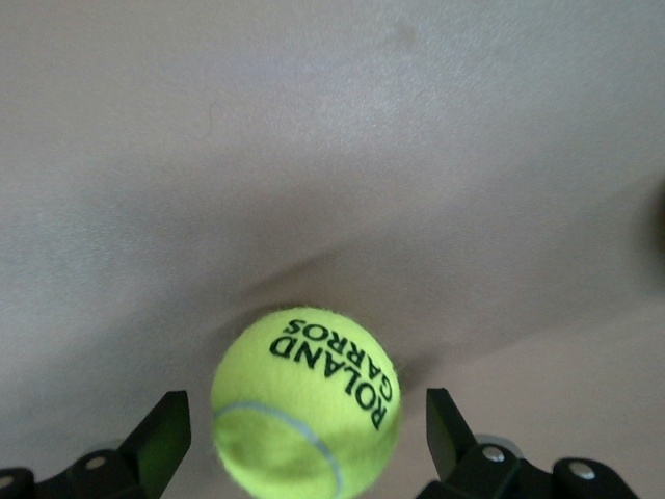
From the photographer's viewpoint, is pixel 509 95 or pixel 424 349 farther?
pixel 424 349

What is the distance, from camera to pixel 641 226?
0.176 meters

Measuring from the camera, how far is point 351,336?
5.45 inches

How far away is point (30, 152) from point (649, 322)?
0.913 feet

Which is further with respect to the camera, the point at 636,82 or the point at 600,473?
the point at 636,82

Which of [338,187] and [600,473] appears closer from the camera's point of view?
[600,473]

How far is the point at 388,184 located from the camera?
0.166 meters

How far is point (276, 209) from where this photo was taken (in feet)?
0.545

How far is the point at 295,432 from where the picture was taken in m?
0.119

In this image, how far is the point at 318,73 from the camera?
0.507ft

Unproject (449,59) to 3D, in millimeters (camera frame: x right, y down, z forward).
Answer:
(45, -75, 156)

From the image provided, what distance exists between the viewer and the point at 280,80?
6.08 inches

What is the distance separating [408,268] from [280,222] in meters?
0.059

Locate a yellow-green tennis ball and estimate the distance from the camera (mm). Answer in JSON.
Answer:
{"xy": [308, 399], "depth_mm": 121}

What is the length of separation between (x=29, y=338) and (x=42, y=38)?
0.122 meters

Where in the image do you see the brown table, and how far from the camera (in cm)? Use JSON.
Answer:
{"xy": [334, 156], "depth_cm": 16.2}

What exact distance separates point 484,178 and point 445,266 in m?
0.041

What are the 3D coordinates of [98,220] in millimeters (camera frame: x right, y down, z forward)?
(-97, -12, 164)

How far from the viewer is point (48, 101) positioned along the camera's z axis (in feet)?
0.499
